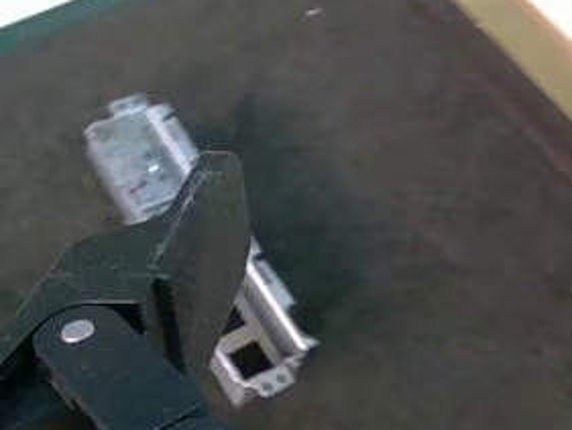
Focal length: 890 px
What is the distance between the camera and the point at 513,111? The point at 513,111 sits about 462 mm away.
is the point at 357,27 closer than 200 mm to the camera Nope
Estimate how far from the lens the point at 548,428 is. Approximately 386 mm.
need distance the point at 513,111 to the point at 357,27 Looks like 95 mm.
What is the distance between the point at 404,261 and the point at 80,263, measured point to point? ~297 mm
